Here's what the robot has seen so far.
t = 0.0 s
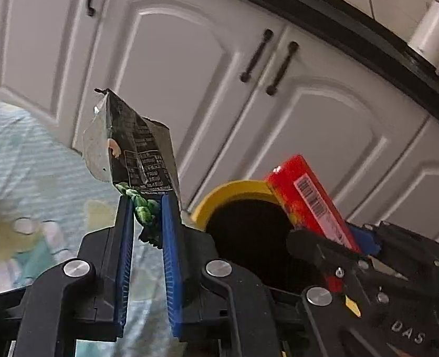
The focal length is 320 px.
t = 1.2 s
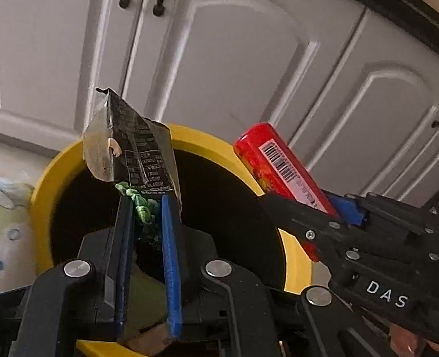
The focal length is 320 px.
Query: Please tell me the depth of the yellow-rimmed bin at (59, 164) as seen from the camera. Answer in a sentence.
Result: The distance between the camera and the yellow-rimmed bin at (59, 164) comes out to 27.1 centimeters.
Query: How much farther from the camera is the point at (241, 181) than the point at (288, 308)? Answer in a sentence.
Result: With the point at (288, 308) set to zero depth, the point at (241, 181) sits at 30.0 centimeters.
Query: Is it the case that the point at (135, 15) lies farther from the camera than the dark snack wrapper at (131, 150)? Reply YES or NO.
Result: YES
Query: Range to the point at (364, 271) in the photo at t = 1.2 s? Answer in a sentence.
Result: The point at (364, 271) in the photo at t = 1.2 s sits 12.4 centimeters from the camera.
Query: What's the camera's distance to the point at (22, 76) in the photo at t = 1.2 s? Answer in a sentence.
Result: From where the picture was taken, the point at (22, 76) in the photo at t = 1.2 s is about 59.2 centimeters away.
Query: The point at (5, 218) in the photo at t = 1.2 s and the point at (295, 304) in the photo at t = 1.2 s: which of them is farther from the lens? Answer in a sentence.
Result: Of the pair the point at (5, 218) in the photo at t = 1.2 s and the point at (295, 304) in the photo at t = 1.2 s, the one farther out is the point at (5, 218) in the photo at t = 1.2 s.
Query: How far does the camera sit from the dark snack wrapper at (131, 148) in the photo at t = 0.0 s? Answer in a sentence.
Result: The range from the camera to the dark snack wrapper at (131, 148) in the photo at t = 0.0 s is 13.7 centimeters.
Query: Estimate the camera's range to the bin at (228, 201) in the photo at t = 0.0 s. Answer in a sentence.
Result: The distance from the camera to the bin at (228, 201) in the photo at t = 0.0 s is 44.1 centimeters.
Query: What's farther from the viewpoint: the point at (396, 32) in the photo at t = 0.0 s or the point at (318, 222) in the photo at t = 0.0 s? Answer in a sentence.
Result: Of the point at (396, 32) in the photo at t = 0.0 s and the point at (318, 222) in the photo at t = 0.0 s, the more distant from the viewpoint is the point at (396, 32) in the photo at t = 0.0 s.
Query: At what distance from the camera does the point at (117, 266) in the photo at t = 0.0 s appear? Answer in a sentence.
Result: Relative to the camera, the point at (117, 266) in the photo at t = 0.0 s sits at a depth of 8.6 centimeters.
